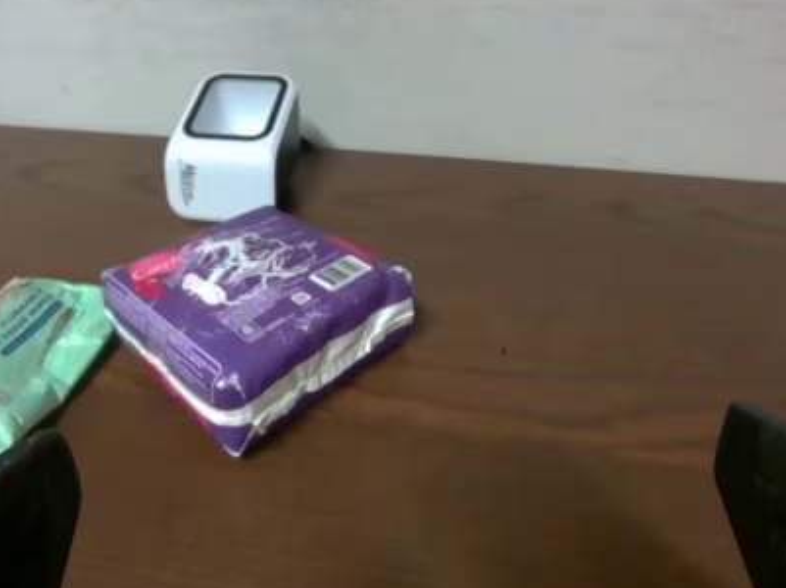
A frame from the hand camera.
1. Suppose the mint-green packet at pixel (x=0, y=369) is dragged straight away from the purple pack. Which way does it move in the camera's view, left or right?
left
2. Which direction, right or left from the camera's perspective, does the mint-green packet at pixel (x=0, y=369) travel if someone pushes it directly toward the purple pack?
right
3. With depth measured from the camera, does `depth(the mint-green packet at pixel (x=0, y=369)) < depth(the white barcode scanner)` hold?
yes
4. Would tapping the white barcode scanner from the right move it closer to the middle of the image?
no
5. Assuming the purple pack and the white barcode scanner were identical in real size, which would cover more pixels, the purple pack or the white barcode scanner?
the purple pack
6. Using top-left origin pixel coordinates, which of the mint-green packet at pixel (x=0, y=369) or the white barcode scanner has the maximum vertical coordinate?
the mint-green packet
